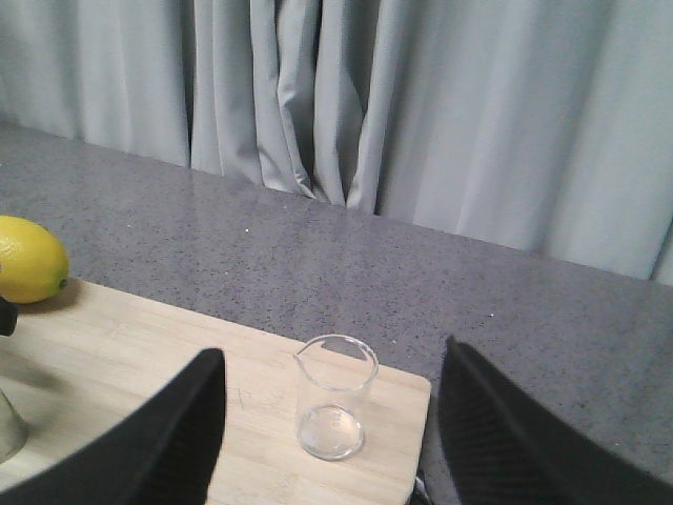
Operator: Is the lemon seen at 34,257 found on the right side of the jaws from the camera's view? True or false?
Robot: false
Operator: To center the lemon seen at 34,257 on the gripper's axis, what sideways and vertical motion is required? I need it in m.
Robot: The alignment correction needed for the lemon seen at 34,257 in the end effector's frame is 0.226 meters to the left and 0.077 meters down.
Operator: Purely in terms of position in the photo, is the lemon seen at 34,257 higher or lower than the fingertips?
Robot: In the photo, the lemon seen at 34,257 appears higher than the fingertips.
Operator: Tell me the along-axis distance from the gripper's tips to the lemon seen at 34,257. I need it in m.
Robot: The remaining forward travel before the fingers are even with the lemon seen at 34,257 is 0.264 meters.
